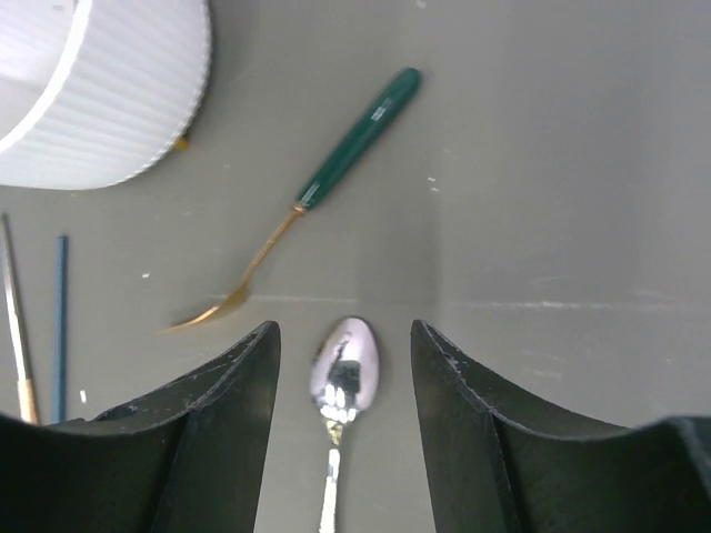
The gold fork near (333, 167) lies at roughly 211 mm from the camera.
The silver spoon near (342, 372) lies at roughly 223 mm from the camera.
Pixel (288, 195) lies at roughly 228 mm from the camera.
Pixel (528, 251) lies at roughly 205 mm from the camera.
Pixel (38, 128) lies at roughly 150 mm from the camera.
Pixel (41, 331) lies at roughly 268 mm from the camera.
